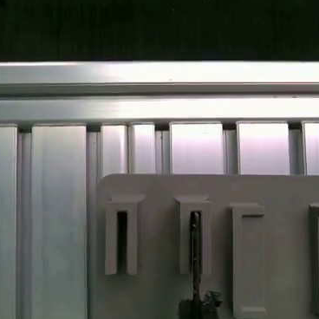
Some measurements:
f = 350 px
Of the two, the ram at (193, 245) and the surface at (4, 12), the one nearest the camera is the ram at (193, 245).
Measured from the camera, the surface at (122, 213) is 0.173 meters away.
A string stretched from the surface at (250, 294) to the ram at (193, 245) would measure 0.044 meters.
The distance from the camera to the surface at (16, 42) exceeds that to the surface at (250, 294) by 0.859 meters.
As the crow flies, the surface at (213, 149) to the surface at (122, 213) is 0.065 meters.
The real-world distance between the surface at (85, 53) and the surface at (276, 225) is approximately 0.954 meters.
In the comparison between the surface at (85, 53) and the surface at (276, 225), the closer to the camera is the surface at (276, 225).
